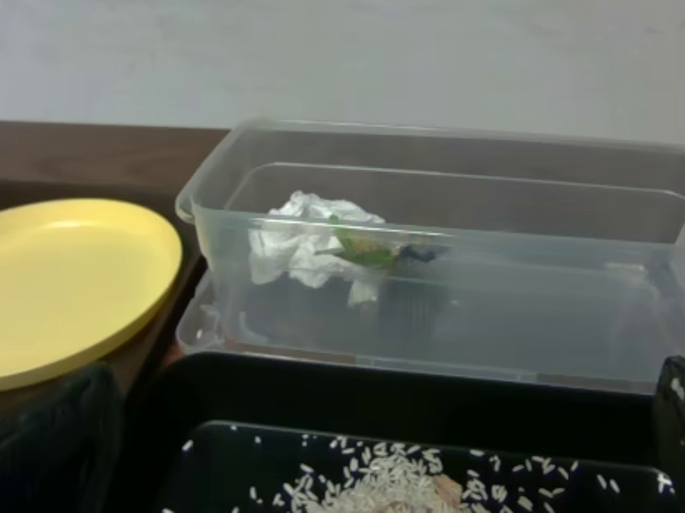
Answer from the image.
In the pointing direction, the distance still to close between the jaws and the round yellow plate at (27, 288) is 233 millimeters.
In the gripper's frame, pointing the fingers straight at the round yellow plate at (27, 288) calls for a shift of 237 millimeters to the left and 127 millimeters down.
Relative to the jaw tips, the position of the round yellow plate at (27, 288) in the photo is higher.
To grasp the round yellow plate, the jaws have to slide left.
